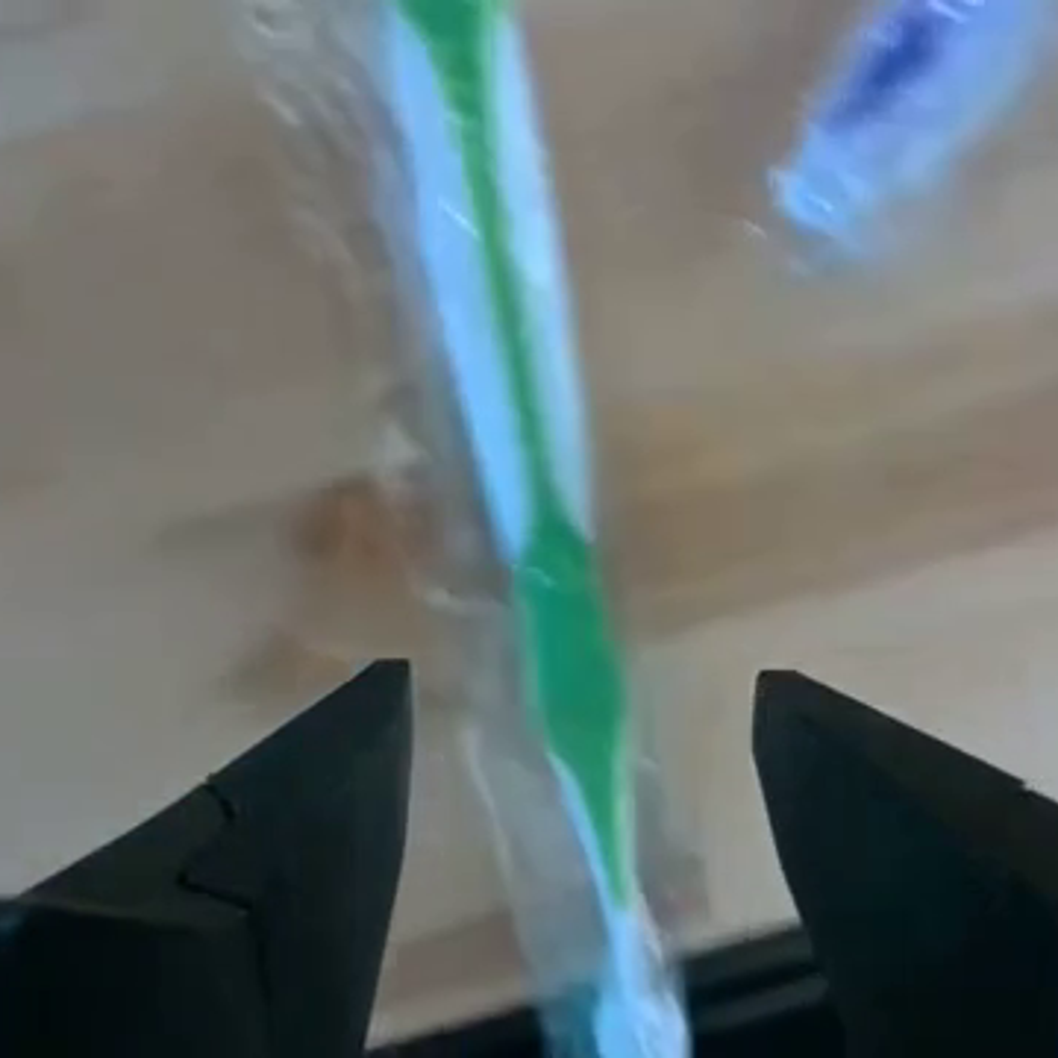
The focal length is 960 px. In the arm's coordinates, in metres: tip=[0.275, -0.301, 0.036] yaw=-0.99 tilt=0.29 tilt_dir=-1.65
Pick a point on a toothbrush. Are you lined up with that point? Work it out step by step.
Toothbrush: at (462, 104)
Where the gripper would land: (550, 628)
Error right in the picture: about -0.008 m
Error up in the picture: about 0.062 m
Picture right, in the arm's axes = (cos(yaw), sin(yaw)) = (cos(-0.99), sin(-0.99)) = (0.549, -0.836)
Picture up, in the arm's axes = (-sin(yaw), cos(yaw)) = (0.836, 0.549)
Move = error right * picture right + error up * picture up = -0.008 * (0.549, -0.836) + 0.062 * (0.836, 0.549) = (0.047, 0.041) m
Goal = tip + move = (0.275, -0.301) + (0.047, 0.041) = (0.322, -0.260) m
Distance to move = sqrt(0.047^2 + 0.041^2) = 0.062 m
Lined up (within 0.02 m)? 0.062 >= 0.02, so no
